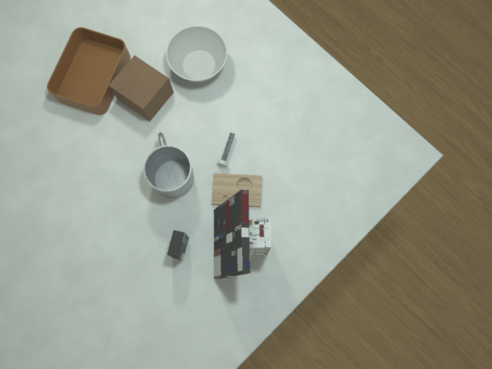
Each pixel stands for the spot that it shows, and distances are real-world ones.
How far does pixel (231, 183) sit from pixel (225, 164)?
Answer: 0.041 m
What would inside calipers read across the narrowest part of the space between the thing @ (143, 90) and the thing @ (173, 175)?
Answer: 0.053 m
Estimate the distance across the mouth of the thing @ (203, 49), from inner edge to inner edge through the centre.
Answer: 0.121 m
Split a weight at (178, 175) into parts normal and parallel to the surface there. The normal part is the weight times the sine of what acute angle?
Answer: 90°
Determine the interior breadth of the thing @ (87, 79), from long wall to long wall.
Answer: 0.115 m
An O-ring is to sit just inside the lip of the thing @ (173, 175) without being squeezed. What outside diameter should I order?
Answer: 0.085 m
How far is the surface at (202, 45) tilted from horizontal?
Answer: 58°
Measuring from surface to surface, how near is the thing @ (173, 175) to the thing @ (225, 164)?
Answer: 0.051 m
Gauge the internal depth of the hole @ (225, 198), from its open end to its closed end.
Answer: 0.004 m
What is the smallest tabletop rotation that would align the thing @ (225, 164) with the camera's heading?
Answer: 17°
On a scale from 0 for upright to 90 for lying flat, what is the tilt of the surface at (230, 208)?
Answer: 18°
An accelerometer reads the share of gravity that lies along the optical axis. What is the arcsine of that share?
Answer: 76°
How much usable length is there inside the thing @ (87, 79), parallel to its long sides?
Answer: 0.156 m
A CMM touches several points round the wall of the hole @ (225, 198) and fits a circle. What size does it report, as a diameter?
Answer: 0.011 m
